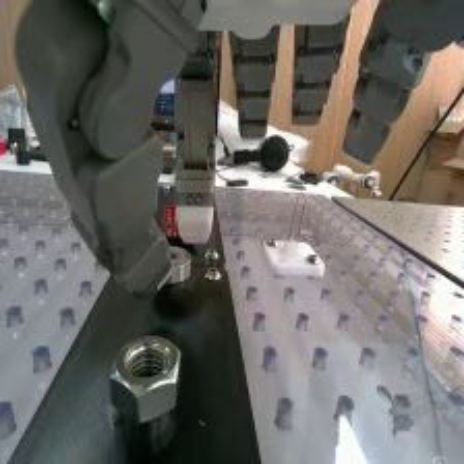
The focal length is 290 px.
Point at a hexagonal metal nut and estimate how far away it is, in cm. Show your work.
Position in the image: (143, 380)
Edges: (110, 375), (176, 382)
Size in pixels = sqrt((176 - 110)^2 + (382 - 375)^2) = 66 px
Physical size ≈ 1.8 cm
Distance = focal length * physical size / size in pixels = 290 * 1.8 / 66 = 7.9 cm
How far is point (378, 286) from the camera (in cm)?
19.4
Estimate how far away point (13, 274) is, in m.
0.166
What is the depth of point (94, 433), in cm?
8.1
